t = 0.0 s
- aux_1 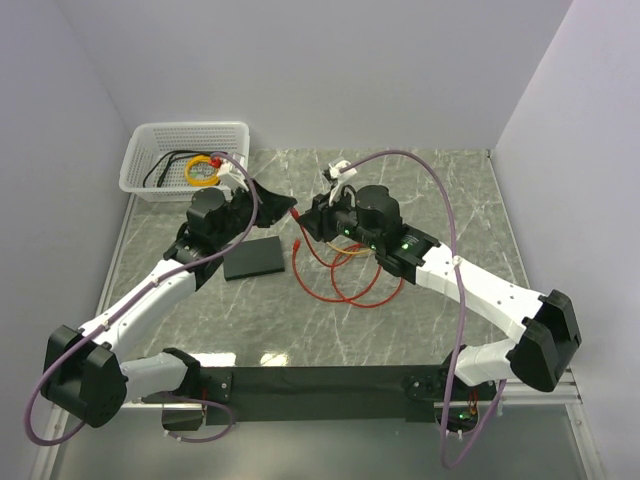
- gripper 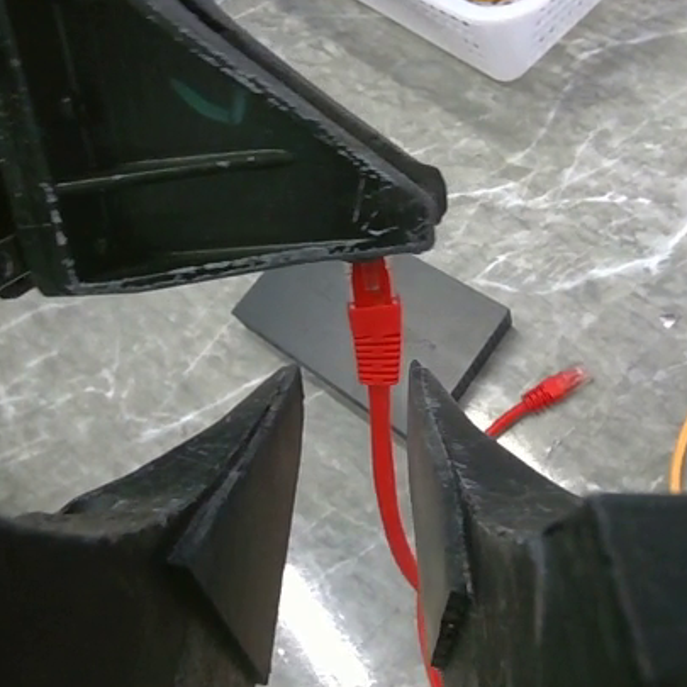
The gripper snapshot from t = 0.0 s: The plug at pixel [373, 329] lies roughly 19 millimeters from the fingertips.
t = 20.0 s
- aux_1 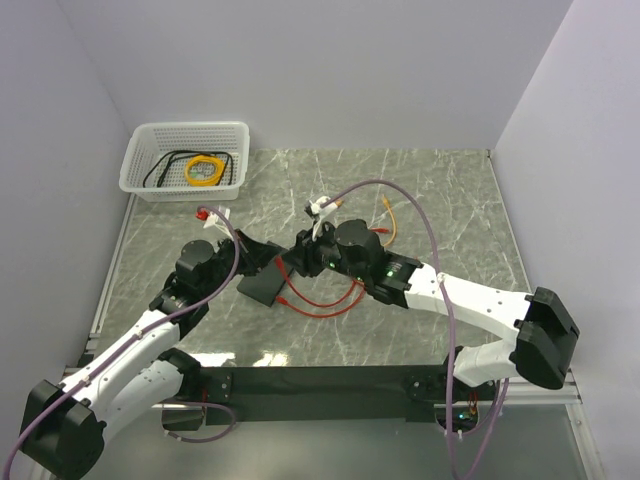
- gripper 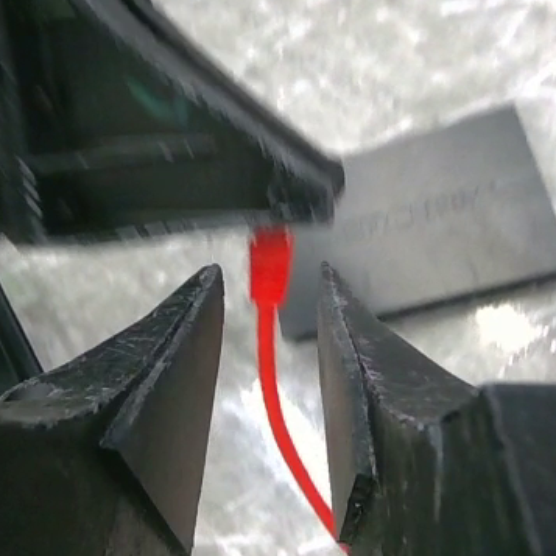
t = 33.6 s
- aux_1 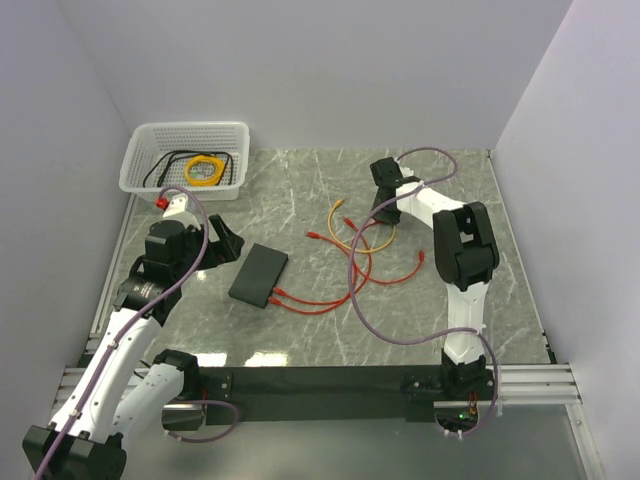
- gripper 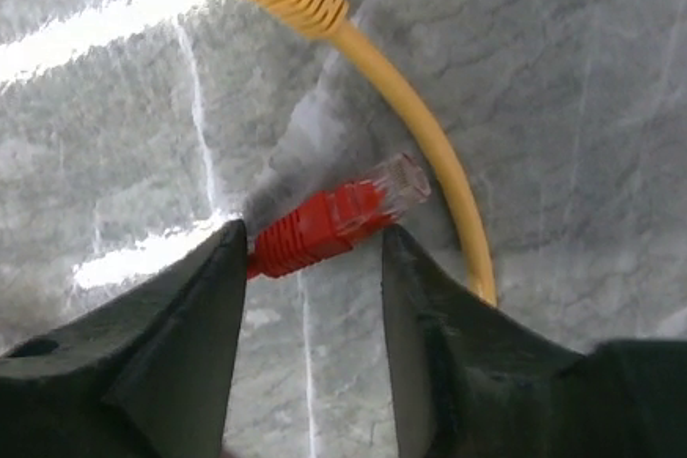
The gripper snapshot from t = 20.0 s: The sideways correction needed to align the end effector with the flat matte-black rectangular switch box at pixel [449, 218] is 92 millimeters to the right.
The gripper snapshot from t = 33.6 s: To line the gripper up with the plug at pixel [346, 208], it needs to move 8 millimeters to the right.
